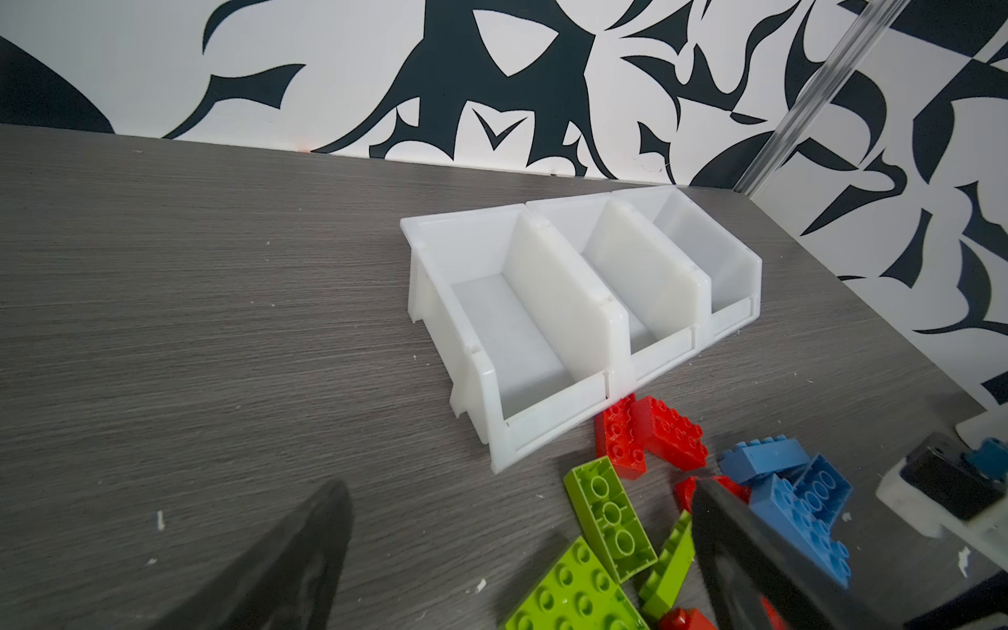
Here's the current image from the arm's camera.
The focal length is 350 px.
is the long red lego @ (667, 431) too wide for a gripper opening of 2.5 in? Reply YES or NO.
NO.
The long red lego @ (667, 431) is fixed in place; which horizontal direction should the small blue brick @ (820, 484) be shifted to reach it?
Left.
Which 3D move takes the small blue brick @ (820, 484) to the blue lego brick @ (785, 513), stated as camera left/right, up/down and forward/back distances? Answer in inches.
1.9 in to the left / 0.3 in down / 1.0 in back.
